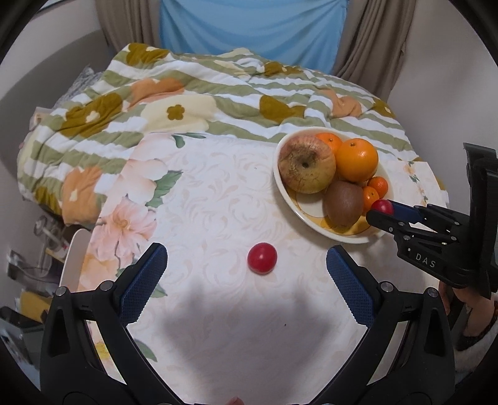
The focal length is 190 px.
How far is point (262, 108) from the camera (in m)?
0.628
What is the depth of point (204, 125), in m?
0.606
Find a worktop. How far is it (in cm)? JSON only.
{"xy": [218, 193], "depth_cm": 24.9}
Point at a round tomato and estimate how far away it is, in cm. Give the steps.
Pixel: (262, 258)
Endpoints: (248, 253), (276, 263)
Size in pixels = sqrt((276 - 248)^2 + (263 - 253)^2) = 30 px
Actual size ≈ 3.0 cm
Distance = focal length * actual size / size in pixels = 190 * 3.0 / 30 = 19.0 cm
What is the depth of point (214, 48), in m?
1.115
